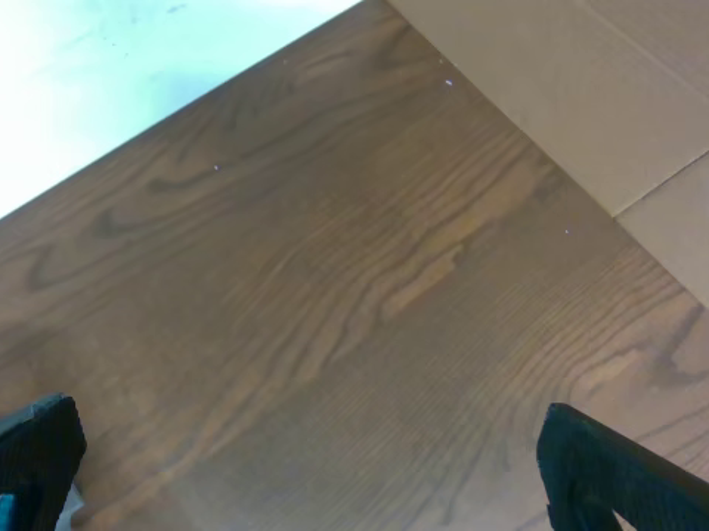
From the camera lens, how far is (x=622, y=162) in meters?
0.551

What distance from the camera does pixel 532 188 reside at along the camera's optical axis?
0.568 meters

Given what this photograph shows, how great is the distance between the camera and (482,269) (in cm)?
53.2

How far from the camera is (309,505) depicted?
445mm

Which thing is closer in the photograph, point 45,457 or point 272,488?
point 45,457

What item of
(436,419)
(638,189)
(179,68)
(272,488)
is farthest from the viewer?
(638,189)

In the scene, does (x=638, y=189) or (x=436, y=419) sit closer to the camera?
(x=436, y=419)

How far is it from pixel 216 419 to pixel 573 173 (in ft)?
1.572

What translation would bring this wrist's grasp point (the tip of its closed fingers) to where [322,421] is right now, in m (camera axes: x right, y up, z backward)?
(-0.022, -0.118, -0.375)

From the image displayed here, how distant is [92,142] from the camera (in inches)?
20.10

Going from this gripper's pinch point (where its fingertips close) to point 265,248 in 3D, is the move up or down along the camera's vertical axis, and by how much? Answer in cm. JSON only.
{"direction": "up", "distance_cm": 5.3}

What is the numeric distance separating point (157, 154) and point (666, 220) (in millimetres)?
570

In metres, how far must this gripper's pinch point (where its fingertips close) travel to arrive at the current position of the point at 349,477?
0.397

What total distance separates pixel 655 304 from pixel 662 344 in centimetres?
4.2

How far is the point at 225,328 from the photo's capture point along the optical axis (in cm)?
49.0

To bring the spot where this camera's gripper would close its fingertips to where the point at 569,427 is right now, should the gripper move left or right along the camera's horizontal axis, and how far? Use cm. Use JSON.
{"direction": "right", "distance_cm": 4.8}

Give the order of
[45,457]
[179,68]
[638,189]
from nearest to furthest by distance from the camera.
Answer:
1. [45,457]
2. [179,68]
3. [638,189]

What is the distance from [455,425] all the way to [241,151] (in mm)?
380

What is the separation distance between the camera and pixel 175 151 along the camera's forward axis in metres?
0.550

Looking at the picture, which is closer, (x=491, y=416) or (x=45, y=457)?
(x=45, y=457)

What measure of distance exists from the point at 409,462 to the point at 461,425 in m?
0.062

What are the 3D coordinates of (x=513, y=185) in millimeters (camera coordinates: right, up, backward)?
(179, 92, -567)

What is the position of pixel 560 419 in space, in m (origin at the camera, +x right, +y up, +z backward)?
(0.037, -0.028, -0.090)

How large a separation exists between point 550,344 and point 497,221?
5.56 inches

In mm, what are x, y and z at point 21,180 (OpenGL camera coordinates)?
(-362, 93, -482)

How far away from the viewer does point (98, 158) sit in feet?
1.766

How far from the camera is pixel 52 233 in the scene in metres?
0.506
